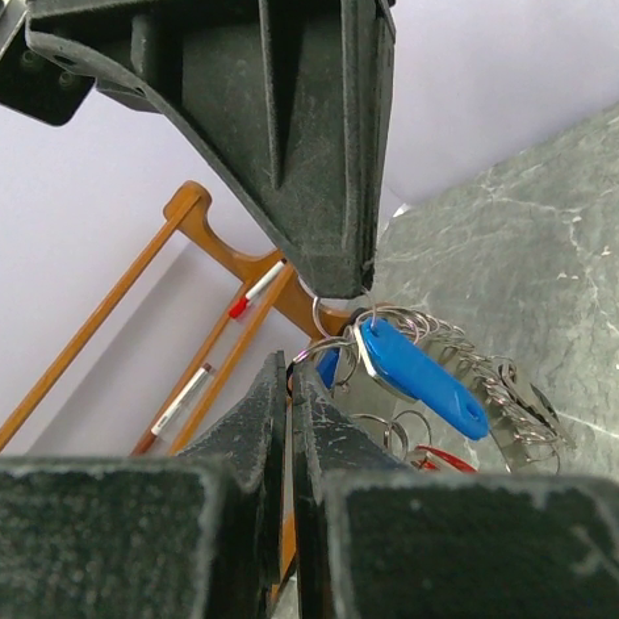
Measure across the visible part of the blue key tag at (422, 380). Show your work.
True size ≈ 1.3 cm
Edges: (410, 395), (437, 363)
Size in the image = √((437 − 410)² + (395 − 363)²) = 42 px
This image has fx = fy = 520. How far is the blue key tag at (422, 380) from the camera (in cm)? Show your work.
Distance = focal length × true size ÷ size in the image = 520 × 1.3 ÷ 42 = 16.1 cm
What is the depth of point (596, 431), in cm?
35.1
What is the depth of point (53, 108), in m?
0.21
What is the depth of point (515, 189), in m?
0.65
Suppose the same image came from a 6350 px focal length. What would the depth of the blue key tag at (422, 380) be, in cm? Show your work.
Distance = focal length × true size ÷ size in the image = 6350 × 1.3 ÷ 42 = 196.5 cm
